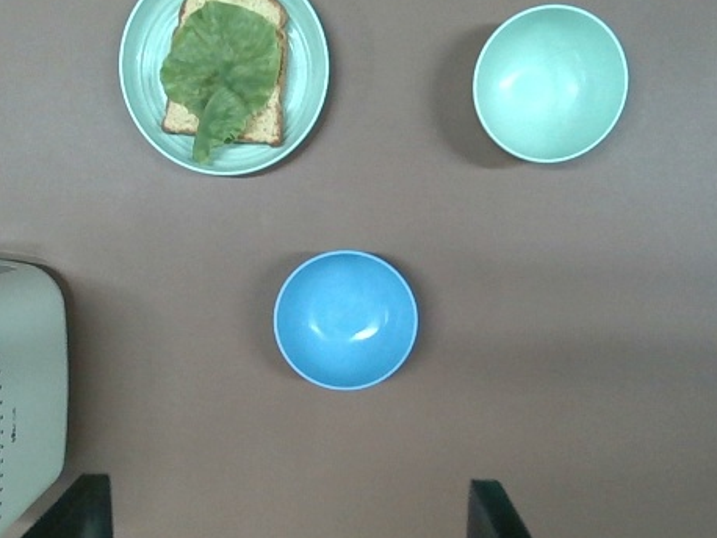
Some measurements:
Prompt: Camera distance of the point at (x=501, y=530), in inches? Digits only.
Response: 4.9

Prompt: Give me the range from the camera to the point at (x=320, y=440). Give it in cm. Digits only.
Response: 64.3

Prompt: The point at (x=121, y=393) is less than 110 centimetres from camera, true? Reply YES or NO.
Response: YES

